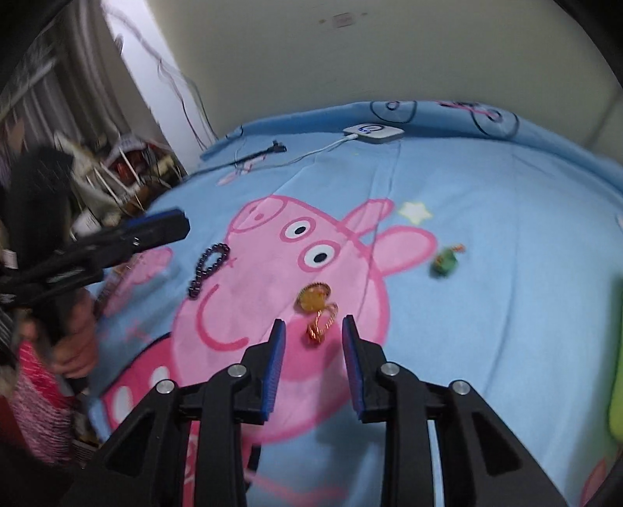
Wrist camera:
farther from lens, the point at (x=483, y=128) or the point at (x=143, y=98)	The point at (x=143, y=98)
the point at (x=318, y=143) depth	35.0 cm
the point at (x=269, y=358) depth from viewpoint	9.0 cm
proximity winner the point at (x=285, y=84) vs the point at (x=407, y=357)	The point at (x=407, y=357)
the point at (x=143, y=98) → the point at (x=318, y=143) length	60.1 cm
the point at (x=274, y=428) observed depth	11.1 cm
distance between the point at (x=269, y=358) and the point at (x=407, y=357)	7.4 cm
